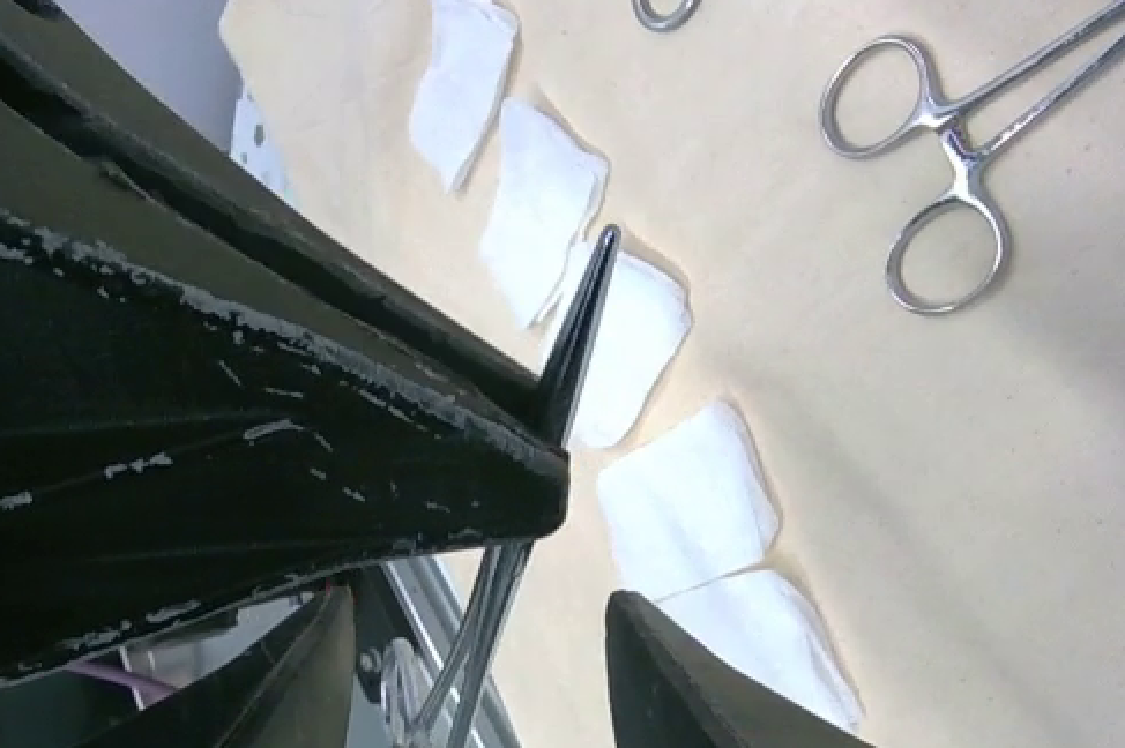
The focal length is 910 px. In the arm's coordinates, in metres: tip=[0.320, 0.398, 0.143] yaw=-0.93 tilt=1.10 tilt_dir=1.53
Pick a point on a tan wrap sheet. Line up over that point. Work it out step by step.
Tan wrap sheet: at (989, 472)
Spot straight below the gripper: (922, 495)
Gap right in the image ≈ 0.015 m
Gap up in the image ≈ 0.009 m
Image right, in the arm's axes = (cos(yaw), sin(yaw)) = (cos(-0.93), sin(-0.93)) = (0.598, -0.802)
Image up, in the arm's axes = (-sin(yaw), cos(yaw)) = (0.802, 0.598)
Move = gap right × image right + gap up × image up = 0.015 × (0.598, -0.802) + 0.009 × (0.802, 0.598) = (0.016, -0.007) m
Goal = tip + move = (0.320, 0.398) + (0.016, -0.007) = (0.336, 0.391) m
Length of the move = √(0.016² + (-0.007)²) = 0.017 m
Lined up to begin with (within 0.02 m)? 0.017 < 0.02, so yes
